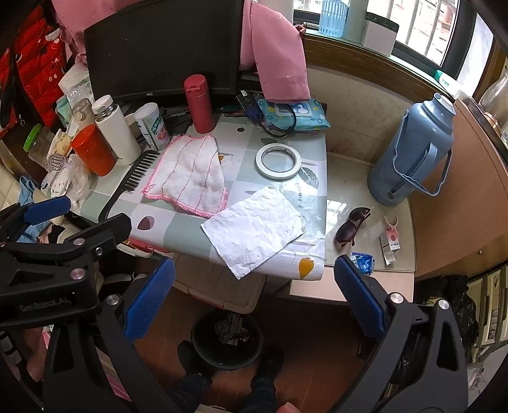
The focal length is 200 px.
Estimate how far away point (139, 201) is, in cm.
38.4
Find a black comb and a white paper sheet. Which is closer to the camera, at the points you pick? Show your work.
Black comb: pixel (147, 158), depth ≈ 44.7 cm
White paper sheet: pixel (247, 233), depth ≈ 34.3 cm
Compare the depths: 34.3 < 44.7
Answer: white paper sheet
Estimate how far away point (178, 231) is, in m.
0.346
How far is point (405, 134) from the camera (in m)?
0.344
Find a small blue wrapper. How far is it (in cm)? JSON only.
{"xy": [364, 261], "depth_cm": 42.7}
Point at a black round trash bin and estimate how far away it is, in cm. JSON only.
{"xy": [224, 356], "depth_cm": 62.2}
